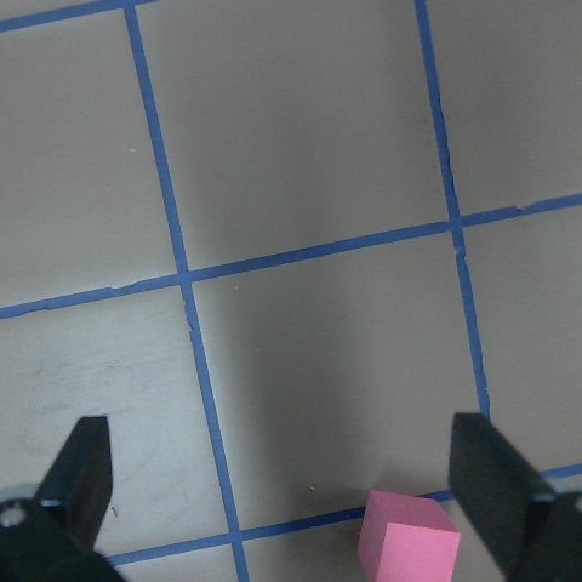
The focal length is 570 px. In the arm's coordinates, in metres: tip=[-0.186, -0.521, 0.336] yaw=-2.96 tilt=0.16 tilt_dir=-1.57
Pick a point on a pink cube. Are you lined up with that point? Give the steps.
Pink cube: at (408, 545)
Where the gripper would land: (251, 314)
Offset right in the image ≈ 0.120 m
Offset up in the image ≈ -0.181 m
Image right, in the arm's axes = (cos(yaw), sin(yaw)) = (cos(-2.96), sin(-2.96)) = (-0.984, -0.181)
Image up, in the arm's axes = (-sin(yaw), cos(yaw)) = (0.181, -0.984)
Move = offset right × image right + offset up × image up = 0.120 × (-0.984, -0.181) + (-0.181) × (0.181, -0.984) = (-0.151, 0.156) m
New position = tip + move = (-0.186, -0.521) + (-0.151, 0.156) = (-0.337, -0.365) m
Length of the move = √((-0.151)² + 0.156²) = 0.217 m
Lined up (within 0.02 m)? 0.217 ≥ 0.02, so no
